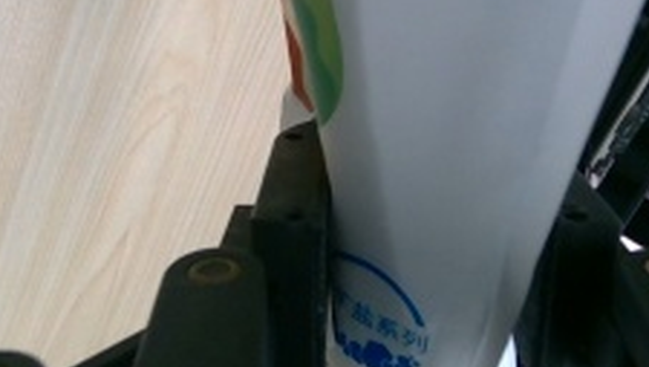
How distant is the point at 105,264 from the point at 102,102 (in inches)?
3.91

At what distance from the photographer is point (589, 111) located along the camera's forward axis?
0.06 metres

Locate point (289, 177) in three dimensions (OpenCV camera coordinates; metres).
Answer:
(-0.005, -0.001, 0.089)

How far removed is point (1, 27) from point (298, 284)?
168mm

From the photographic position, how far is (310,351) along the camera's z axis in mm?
84

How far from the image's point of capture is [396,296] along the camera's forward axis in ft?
0.27

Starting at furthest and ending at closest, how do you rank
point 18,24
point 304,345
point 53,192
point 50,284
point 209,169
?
point 209,169 → point 50,284 → point 53,192 → point 18,24 → point 304,345

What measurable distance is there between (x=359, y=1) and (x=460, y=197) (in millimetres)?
25

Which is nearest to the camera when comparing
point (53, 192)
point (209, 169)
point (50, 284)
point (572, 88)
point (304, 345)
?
point (572, 88)

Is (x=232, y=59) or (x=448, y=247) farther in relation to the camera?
(x=232, y=59)

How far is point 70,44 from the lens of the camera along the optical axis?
0.23 m

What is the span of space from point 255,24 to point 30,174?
0.12 meters

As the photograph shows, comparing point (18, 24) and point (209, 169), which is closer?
point (18, 24)

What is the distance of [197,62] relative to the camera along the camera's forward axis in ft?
0.94

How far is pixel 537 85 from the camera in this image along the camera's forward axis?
0.06 m

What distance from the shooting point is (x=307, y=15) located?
0.07 m

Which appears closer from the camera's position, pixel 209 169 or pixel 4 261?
pixel 4 261

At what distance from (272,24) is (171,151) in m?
0.08

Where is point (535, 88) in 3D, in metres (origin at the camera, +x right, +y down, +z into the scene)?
(0.022, -0.010, 0.064)

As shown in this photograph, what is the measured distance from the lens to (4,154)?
232 millimetres

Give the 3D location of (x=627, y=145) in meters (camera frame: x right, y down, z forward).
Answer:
(0.609, -0.075, 1.228)

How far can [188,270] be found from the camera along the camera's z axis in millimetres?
75

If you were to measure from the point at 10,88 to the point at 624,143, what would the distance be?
1.18m
